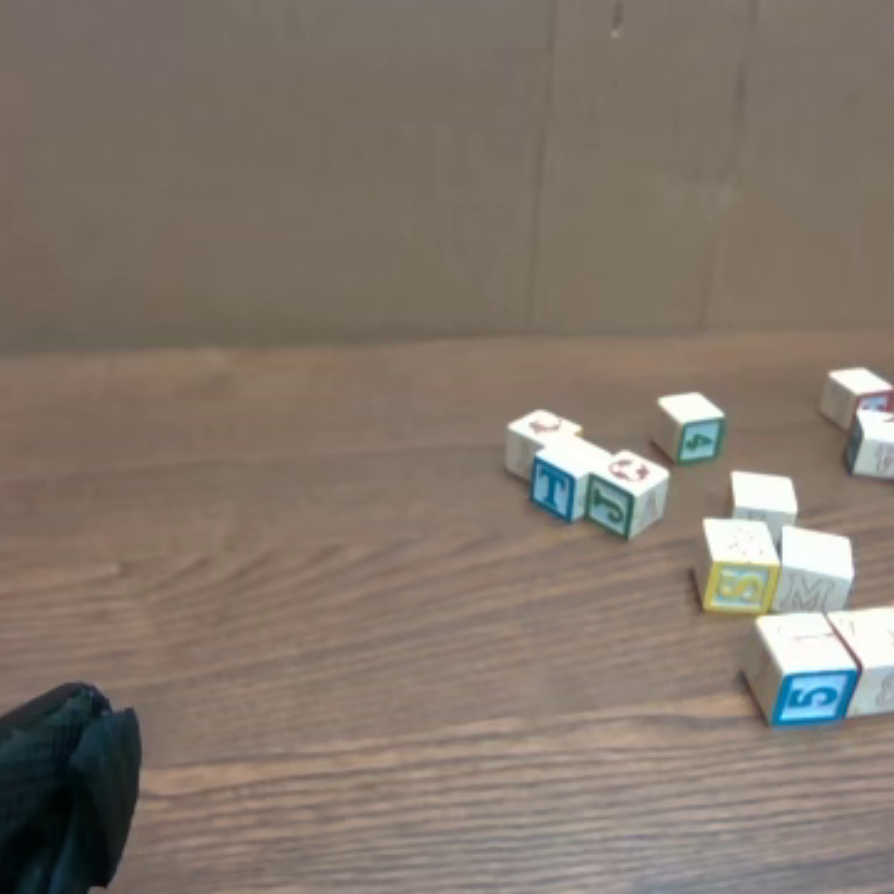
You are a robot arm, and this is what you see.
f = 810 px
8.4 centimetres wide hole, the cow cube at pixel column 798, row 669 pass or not Yes.
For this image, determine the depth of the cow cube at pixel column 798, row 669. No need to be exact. 30 centimetres.
